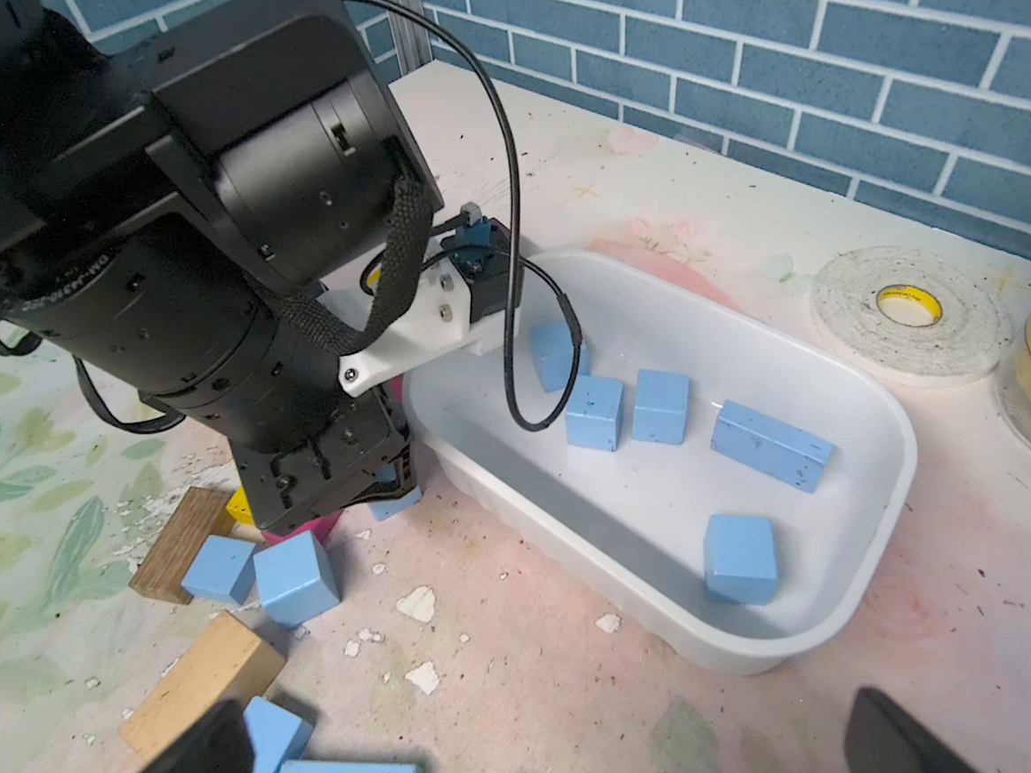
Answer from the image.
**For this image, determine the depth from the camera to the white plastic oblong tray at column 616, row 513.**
344 mm

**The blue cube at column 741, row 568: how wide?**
34 mm

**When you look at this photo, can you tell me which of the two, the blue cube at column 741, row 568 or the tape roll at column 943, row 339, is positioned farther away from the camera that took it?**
The tape roll

